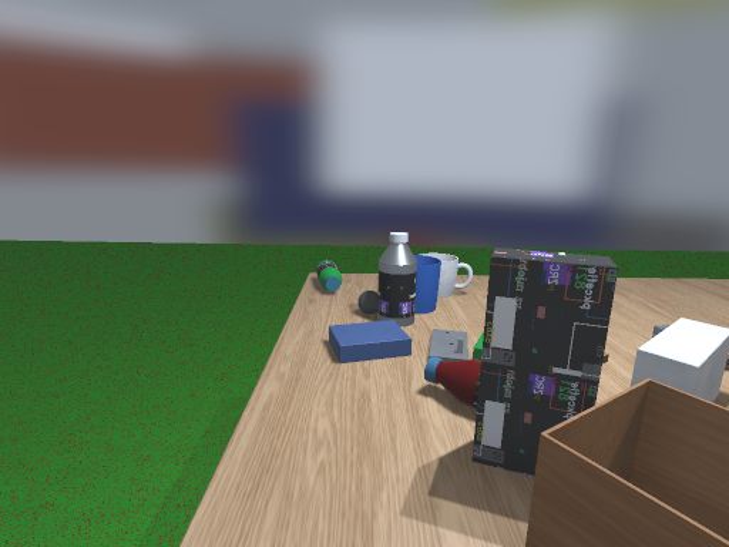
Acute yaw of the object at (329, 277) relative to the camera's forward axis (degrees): 11
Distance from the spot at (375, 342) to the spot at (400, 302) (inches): 5.2
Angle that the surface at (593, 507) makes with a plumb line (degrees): 0
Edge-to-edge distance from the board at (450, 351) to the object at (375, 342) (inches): 1.0
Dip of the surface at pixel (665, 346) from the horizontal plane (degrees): 0
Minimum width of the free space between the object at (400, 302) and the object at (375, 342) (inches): 1.4
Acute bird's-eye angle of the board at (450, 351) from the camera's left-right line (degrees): 78
